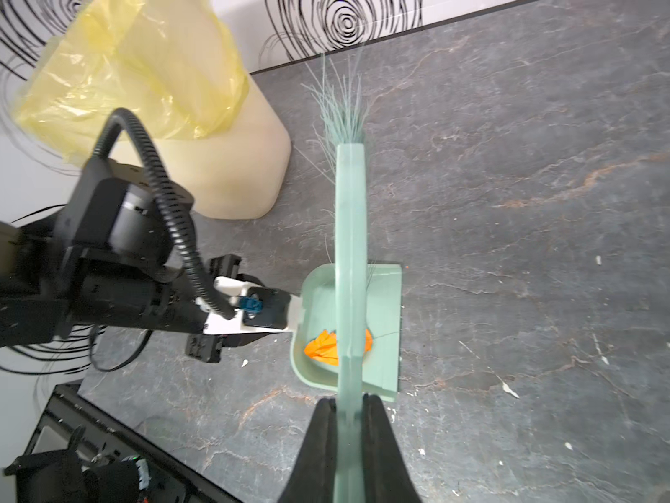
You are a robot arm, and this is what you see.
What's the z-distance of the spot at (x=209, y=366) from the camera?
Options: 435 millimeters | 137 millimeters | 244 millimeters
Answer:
435 millimeters
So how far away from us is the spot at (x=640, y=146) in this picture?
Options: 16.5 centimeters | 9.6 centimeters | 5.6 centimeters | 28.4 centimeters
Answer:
28.4 centimeters
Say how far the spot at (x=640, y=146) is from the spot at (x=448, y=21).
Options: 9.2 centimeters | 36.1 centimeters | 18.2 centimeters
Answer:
36.1 centimeters
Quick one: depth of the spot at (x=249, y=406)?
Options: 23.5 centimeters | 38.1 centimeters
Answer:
38.1 centimeters
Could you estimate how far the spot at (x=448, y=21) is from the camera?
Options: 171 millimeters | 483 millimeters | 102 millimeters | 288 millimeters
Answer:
483 millimeters
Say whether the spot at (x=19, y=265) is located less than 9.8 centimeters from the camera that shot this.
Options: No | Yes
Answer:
No
